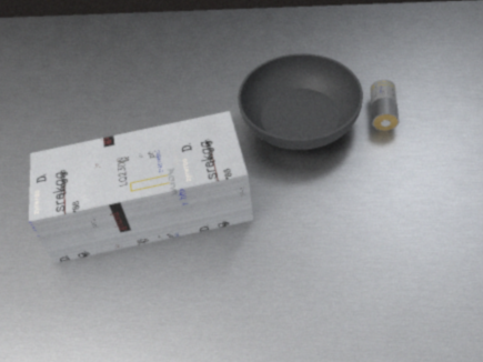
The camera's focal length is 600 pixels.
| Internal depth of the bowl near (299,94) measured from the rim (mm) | 31 |
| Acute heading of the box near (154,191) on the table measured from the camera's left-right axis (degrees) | 12 |
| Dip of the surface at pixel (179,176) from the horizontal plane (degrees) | 0 |
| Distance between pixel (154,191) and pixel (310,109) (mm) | 220 |
